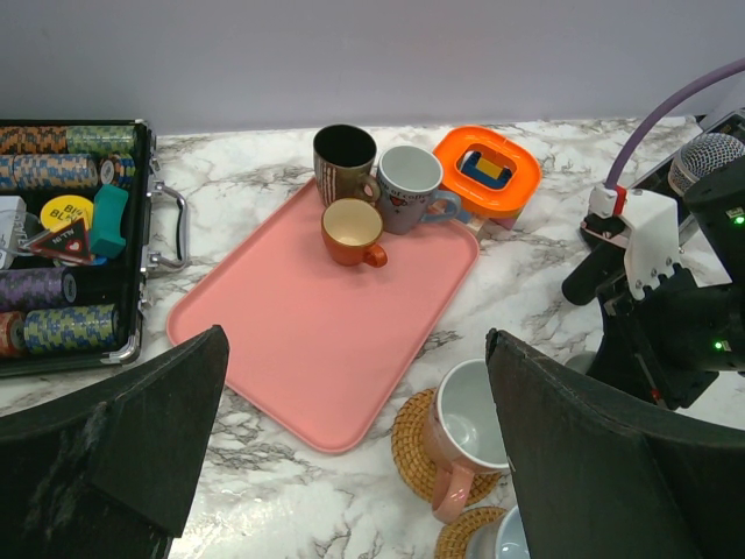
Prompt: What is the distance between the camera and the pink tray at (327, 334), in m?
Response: Around 0.462m

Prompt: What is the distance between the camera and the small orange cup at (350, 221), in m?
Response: Around 0.473m

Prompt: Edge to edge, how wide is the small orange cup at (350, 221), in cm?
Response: Around 6.1cm

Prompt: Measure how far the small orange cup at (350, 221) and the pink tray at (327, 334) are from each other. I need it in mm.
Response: Around 118mm

